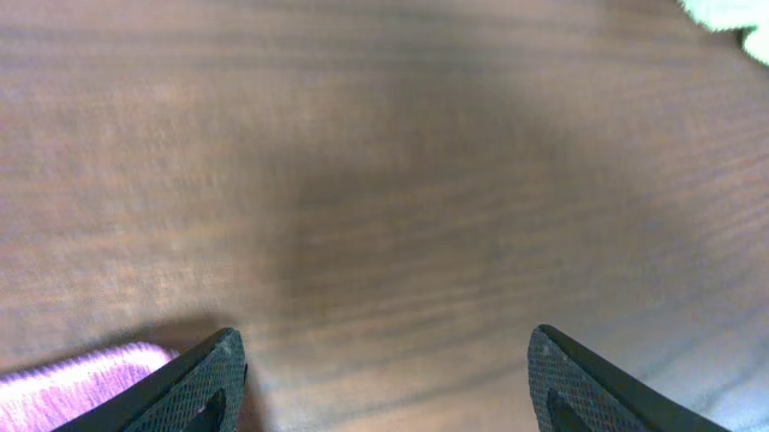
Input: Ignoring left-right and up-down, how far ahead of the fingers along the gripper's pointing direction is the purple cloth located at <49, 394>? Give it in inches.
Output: 0.8 inches or so.
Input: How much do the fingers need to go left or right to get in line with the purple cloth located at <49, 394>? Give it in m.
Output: Estimate: 0.112 meters to the left.
